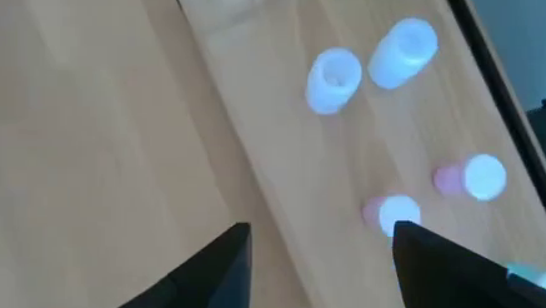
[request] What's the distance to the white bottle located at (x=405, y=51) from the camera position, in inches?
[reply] 9.9 in.
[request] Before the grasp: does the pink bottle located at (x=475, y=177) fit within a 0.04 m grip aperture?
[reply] Yes.
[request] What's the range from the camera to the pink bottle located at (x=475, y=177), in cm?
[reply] 24.3 cm.
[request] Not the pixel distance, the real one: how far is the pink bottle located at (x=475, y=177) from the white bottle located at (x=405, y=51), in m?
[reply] 0.088 m.
